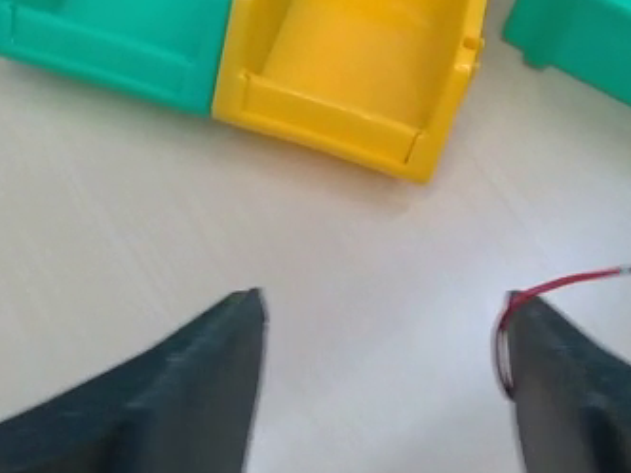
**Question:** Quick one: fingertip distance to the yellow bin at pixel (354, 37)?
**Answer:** around 329 millimetres

